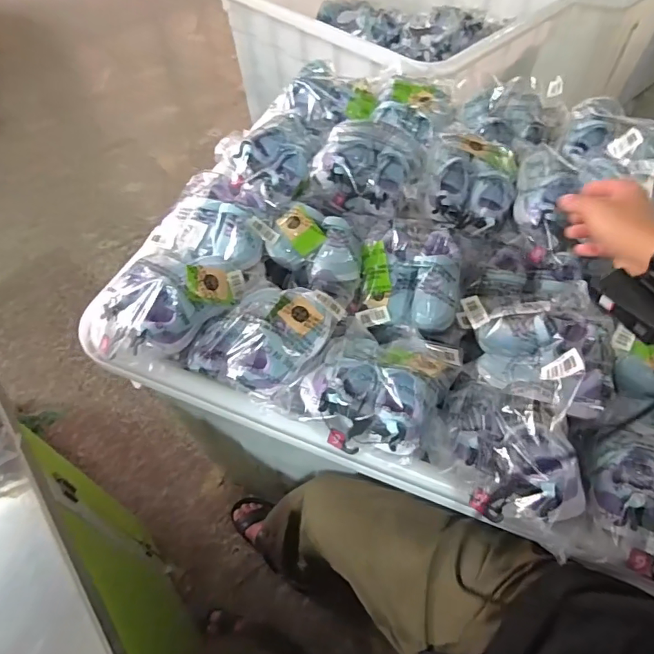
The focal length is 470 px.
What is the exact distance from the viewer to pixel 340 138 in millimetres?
794

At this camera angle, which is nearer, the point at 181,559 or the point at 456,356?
the point at 456,356

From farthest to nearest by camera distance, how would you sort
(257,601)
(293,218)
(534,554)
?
(257,601), (293,218), (534,554)

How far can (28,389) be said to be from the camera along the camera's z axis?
1362mm

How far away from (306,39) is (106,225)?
3.420 feet

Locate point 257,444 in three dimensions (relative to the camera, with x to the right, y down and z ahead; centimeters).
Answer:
(-12.3, 20.9, 83.5)

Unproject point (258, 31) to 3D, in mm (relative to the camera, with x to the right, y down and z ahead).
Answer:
(-230, -987, 1571)

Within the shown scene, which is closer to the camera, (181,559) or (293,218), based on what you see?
(293,218)

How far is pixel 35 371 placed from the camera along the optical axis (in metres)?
1.402

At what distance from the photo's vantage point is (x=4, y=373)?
4.542 feet

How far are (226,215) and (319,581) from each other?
0.832 metres

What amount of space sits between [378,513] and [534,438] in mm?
233

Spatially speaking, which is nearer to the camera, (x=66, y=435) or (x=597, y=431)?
(x=597, y=431)

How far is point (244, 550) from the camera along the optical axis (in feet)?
3.597

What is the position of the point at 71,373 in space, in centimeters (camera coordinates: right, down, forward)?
(-73.4, 13.5, 135.1)

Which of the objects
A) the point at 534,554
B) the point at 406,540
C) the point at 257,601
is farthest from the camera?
the point at 257,601

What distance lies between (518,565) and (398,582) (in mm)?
143

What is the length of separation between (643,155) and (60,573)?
91.3cm

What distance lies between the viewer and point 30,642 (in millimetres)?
403

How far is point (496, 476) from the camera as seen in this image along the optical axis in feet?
1.625

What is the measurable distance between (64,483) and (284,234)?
1.574 feet

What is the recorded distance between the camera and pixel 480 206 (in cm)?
73.5

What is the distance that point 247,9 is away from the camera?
5.018 feet
